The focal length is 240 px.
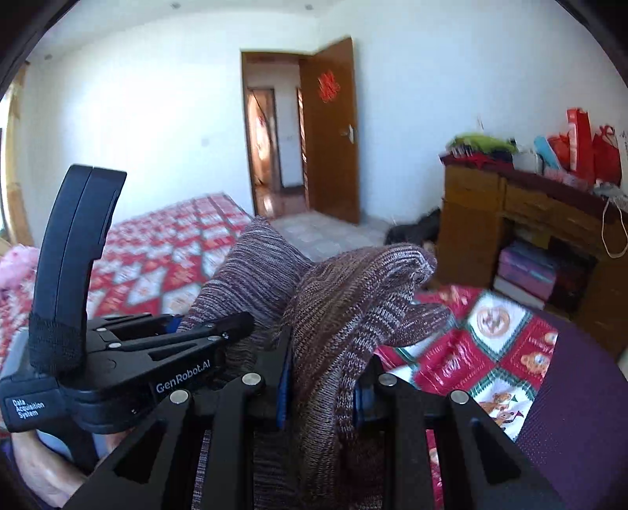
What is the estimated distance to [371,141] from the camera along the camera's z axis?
187.0 centimetres

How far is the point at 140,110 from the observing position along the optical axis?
1.408 meters

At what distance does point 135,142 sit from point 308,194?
2.135 m

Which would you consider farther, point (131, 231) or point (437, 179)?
point (437, 179)

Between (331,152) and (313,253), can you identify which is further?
(331,152)

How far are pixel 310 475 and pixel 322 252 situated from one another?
1.857 metres

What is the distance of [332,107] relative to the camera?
200.8 centimetres

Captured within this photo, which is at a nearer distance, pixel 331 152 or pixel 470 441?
pixel 470 441

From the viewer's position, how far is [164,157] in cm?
175.6

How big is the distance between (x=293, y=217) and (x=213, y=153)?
1.222 metres

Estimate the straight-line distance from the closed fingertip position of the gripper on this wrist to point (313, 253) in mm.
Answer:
1776

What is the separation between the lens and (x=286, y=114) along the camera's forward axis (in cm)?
353.6

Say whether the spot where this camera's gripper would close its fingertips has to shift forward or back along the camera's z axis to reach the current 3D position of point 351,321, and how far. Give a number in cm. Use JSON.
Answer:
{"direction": "back", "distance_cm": 3.9}

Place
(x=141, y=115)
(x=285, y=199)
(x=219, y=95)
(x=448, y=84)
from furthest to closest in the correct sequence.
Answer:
(x=285, y=199) → (x=219, y=95) → (x=141, y=115) → (x=448, y=84)

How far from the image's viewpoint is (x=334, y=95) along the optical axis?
1.918m

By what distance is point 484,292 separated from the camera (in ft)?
0.926

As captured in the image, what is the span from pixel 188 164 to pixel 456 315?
241.8 cm

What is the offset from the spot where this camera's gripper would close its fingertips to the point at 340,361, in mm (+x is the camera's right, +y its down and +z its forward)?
(8, -2, -43)

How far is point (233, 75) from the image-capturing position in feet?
5.704

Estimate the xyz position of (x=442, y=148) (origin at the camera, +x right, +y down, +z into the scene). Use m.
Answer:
(0.857, -0.839, 1.335)

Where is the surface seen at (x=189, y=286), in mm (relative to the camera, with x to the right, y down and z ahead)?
(-248, 29, 423)

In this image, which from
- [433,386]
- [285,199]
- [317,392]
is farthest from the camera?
[285,199]

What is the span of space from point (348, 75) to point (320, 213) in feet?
5.351

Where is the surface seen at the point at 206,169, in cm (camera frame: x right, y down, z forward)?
(-107.6, -98.6, 203.0)

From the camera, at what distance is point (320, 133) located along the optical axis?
91.10 inches

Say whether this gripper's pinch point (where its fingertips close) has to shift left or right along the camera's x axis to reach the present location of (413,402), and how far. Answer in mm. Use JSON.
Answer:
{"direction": "right", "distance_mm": 29}

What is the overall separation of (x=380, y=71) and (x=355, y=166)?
0.947 metres
